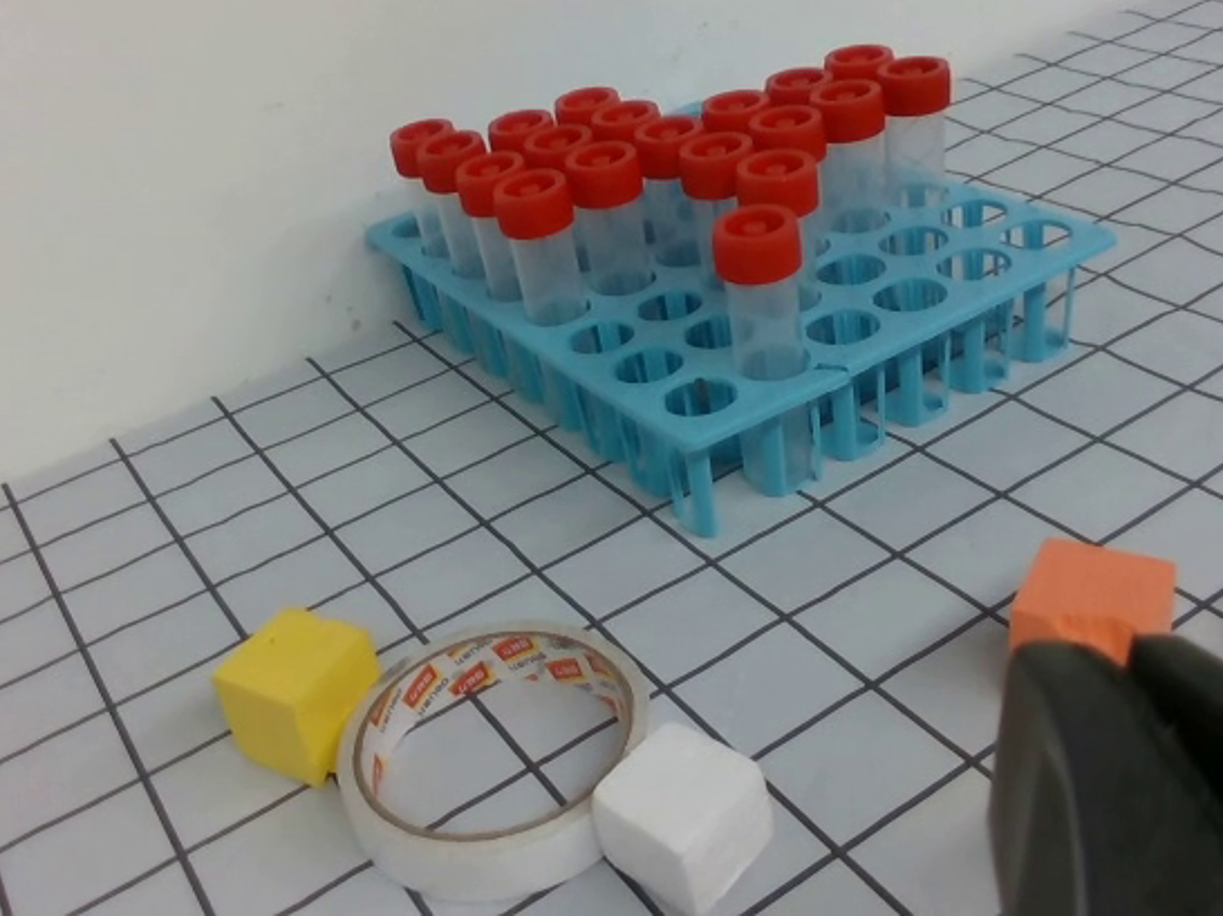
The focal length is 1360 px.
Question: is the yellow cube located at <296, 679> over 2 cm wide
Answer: yes

